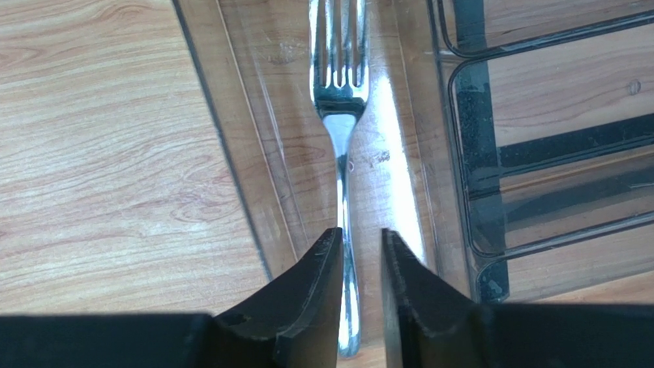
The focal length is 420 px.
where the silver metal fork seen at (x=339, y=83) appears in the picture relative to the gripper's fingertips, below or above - Above
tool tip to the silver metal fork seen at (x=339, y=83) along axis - 7.8 cm
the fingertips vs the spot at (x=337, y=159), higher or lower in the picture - Lower
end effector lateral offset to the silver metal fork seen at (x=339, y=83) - Left 1.0 cm
